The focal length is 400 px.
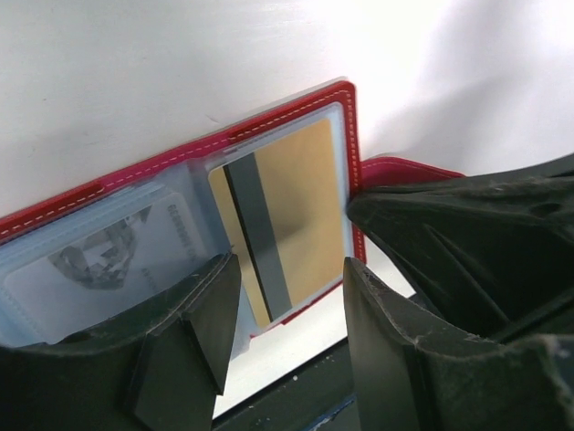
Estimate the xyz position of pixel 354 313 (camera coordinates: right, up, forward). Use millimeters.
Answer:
(19, -27, 108)

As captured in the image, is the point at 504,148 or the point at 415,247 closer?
the point at 415,247

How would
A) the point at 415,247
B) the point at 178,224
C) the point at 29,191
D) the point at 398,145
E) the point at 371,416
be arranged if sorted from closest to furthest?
the point at 371,416, the point at 29,191, the point at 178,224, the point at 415,247, the point at 398,145

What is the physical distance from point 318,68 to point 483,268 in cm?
9.7

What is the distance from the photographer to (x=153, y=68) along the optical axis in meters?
0.12

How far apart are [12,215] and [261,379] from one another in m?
0.15

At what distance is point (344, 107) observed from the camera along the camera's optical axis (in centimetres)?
16.1

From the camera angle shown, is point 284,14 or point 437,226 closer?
point 284,14

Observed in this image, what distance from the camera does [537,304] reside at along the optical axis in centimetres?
13.7

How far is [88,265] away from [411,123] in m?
0.15

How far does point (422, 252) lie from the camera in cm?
16.3

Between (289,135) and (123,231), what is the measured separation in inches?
2.60

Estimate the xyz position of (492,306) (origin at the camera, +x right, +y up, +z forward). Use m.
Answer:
(0.079, -0.035, 0.148)

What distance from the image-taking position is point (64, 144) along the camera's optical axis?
11.2cm

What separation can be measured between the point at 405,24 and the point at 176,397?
0.518ft

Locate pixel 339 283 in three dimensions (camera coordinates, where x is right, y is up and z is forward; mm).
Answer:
(28, -35, 205)

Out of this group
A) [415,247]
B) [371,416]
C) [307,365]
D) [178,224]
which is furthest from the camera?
[307,365]

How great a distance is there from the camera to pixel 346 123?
16.4cm

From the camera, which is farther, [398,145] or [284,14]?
[398,145]

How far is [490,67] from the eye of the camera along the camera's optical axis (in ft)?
0.67

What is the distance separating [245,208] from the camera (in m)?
0.15

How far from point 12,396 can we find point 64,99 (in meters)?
0.09

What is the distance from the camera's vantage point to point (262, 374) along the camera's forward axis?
214mm
